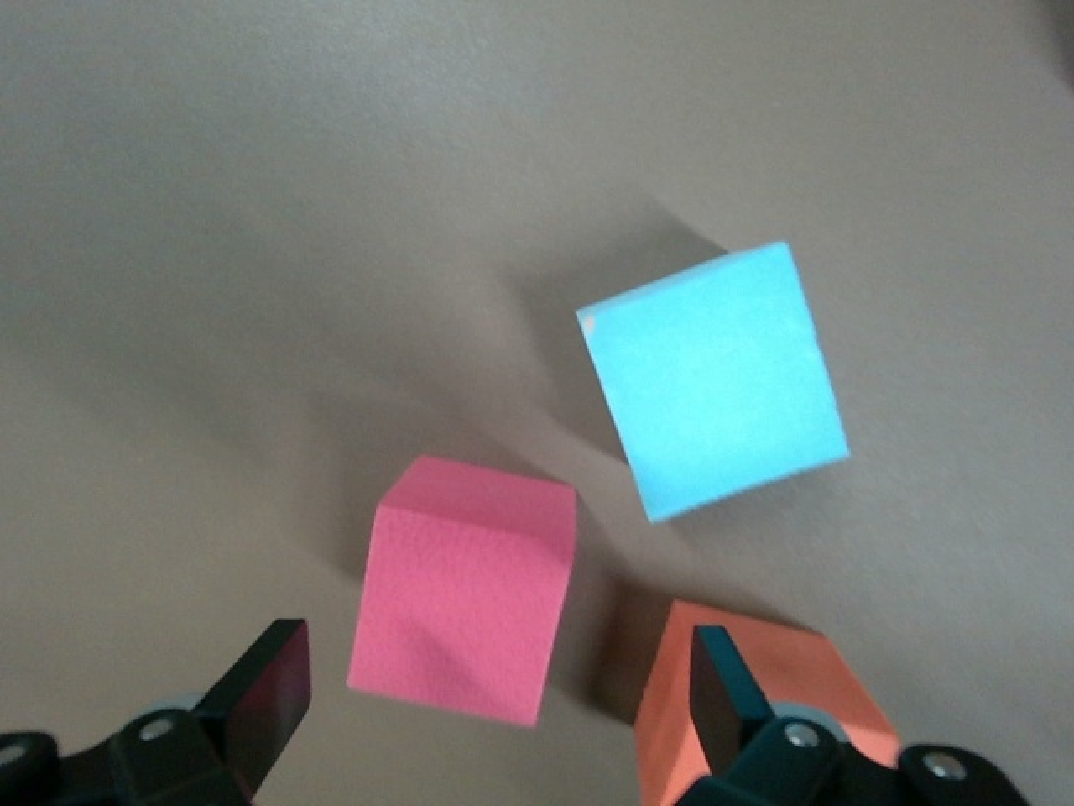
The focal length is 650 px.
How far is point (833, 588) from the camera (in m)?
0.247
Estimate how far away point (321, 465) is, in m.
0.248
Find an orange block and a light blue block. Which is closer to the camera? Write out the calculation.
Orange block: pixel (796, 664), depth ~ 22.5 cm
Light blue block: pixel (707, 356), depth ~ 17.7 cm
Comparison: 17.7 < 22.5
Closer: light blue block
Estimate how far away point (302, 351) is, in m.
0.241
